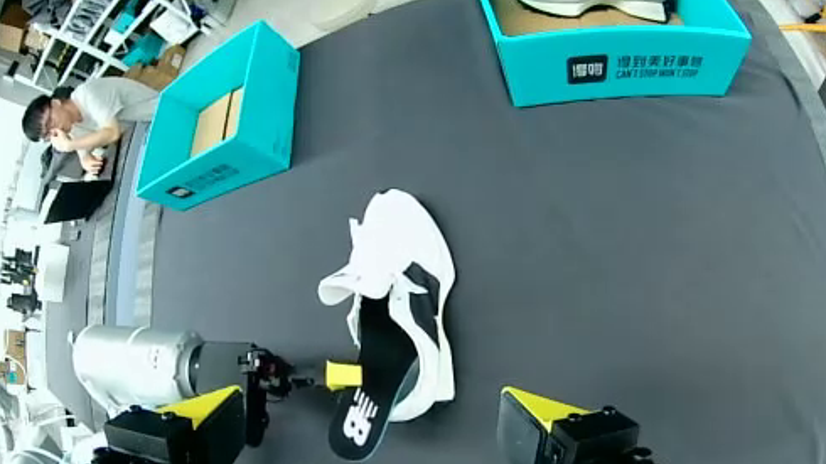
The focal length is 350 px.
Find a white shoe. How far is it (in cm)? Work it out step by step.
Position in the image: (402, 258)
Endpoints: (353, 219), (454, 395)
Size in the image = sqrt((454 - 353)**2 + (395 - 219)**2) = 203 px
Actual size ~ 25.2 cm
Distance = focal length * actual size / size in the image = 350 * 25.2 / 203 = 43.4 cm
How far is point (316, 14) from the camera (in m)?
1.244
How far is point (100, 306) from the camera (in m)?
1.016
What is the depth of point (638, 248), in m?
0.345
